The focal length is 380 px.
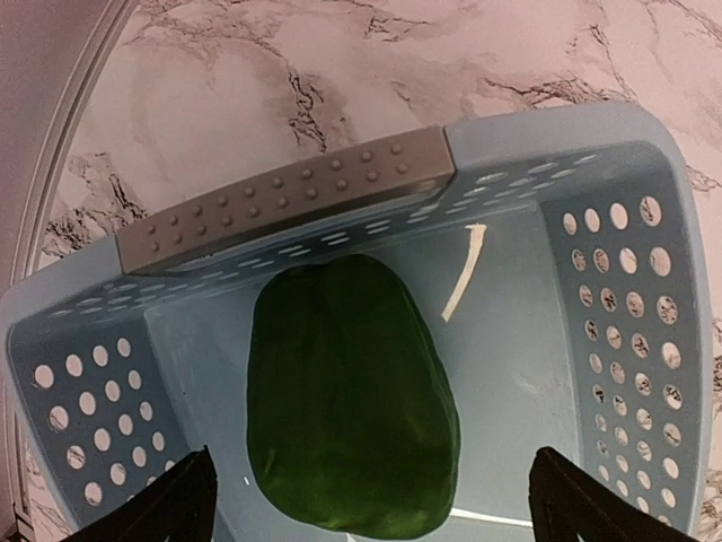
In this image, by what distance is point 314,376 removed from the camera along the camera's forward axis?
10.5 cm

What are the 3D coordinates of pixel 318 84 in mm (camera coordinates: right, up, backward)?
(-22, 87, -156)

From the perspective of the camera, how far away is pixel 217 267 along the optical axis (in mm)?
114

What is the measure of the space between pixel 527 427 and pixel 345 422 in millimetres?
107

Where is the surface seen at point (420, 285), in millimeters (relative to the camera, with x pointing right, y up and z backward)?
(22, -3, -158)

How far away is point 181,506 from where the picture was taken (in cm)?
7.3

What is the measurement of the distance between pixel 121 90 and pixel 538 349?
9.70 inches

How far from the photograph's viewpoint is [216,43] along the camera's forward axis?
155 mm

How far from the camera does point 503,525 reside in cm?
16.5

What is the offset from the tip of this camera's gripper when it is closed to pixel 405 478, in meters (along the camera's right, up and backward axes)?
(0.009, -0.001, -0.001)

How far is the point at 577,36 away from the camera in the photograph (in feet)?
0.50

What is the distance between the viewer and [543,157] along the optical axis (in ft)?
0.25

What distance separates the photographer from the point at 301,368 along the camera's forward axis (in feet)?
0.35

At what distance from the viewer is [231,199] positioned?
0.250ft

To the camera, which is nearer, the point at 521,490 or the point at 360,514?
the point at 360,514

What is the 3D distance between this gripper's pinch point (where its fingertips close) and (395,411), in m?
0.02

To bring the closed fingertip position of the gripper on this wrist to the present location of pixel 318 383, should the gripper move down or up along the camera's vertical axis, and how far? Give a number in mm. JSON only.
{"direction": "up", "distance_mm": 24}

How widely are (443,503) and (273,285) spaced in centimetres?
8.4

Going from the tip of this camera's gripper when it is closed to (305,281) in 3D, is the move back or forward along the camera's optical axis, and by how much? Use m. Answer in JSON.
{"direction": "forward", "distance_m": 0.023}

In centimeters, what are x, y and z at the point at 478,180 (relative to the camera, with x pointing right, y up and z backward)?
(2.7, 2.4, -8.9)

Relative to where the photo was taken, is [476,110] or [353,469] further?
[476,110]

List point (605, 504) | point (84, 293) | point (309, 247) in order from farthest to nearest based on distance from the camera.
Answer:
point (309, 247), point (84, 293), point (605, 504)

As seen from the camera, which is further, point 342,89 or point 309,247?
point 342,89

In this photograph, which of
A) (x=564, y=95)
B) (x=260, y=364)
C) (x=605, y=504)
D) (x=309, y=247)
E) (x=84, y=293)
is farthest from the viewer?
(x=564, y=95)

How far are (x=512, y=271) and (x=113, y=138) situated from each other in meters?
0.21

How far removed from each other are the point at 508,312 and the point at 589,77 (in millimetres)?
128

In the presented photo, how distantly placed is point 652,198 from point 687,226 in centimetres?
1.4
